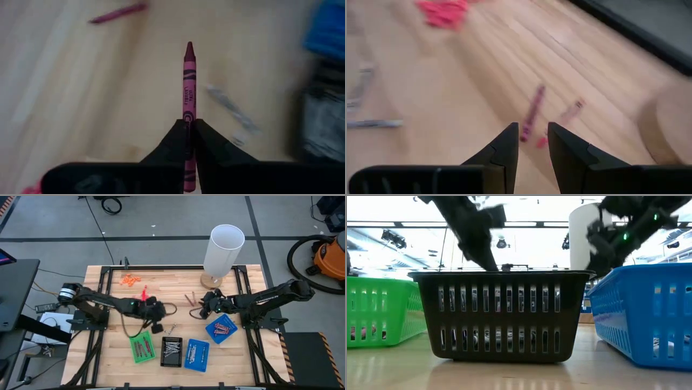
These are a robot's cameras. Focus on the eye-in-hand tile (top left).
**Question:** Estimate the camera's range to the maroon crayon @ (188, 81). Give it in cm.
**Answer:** 10.1

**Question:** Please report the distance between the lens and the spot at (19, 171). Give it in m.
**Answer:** 0.214

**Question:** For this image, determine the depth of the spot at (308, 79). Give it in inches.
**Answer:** 8.6

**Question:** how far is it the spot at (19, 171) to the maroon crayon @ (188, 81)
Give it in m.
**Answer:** 0.250

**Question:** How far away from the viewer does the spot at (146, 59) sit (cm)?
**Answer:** 24.2

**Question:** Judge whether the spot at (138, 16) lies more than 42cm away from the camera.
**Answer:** no

